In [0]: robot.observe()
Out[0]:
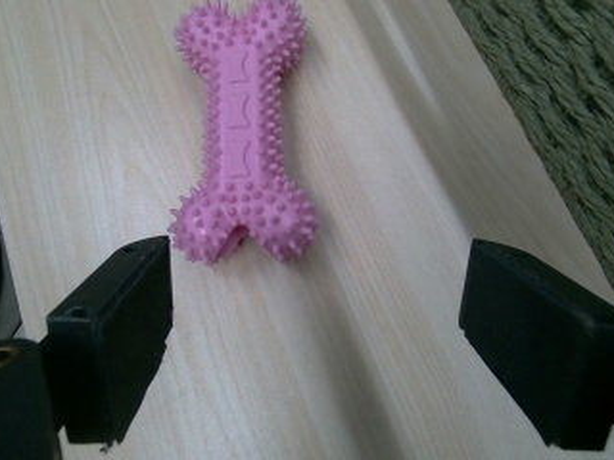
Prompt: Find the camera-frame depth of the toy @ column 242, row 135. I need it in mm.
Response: 164 millimetres.

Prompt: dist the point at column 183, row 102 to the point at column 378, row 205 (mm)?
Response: 106 millimetres.

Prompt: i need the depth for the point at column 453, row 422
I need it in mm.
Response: 163 millimetres.

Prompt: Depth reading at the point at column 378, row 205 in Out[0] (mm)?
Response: 183 millimetres.

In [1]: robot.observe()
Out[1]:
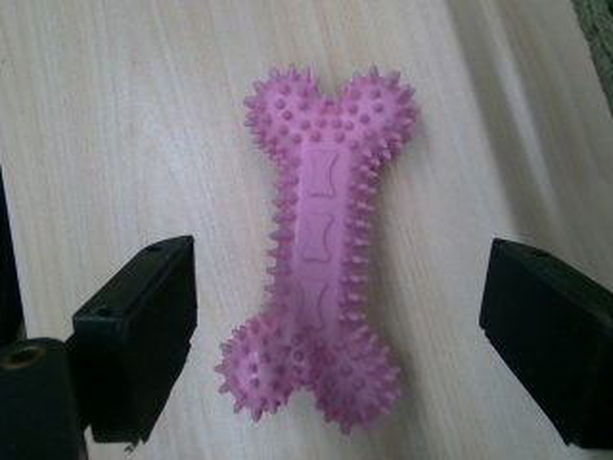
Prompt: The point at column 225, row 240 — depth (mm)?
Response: 163 millimetres.

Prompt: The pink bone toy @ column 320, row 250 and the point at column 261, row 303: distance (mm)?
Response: 41 millimetres.

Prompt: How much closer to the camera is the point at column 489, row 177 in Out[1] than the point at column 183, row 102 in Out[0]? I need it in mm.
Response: 44 millimetres.

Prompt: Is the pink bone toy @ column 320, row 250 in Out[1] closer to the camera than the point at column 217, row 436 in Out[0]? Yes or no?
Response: Yes.

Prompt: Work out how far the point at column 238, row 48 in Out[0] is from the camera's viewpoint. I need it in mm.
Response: 176 millimetres.

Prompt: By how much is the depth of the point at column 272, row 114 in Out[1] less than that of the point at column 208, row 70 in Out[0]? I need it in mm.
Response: 36 millimetres.

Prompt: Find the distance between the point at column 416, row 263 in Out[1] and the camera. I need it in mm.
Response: 155 millimetres.

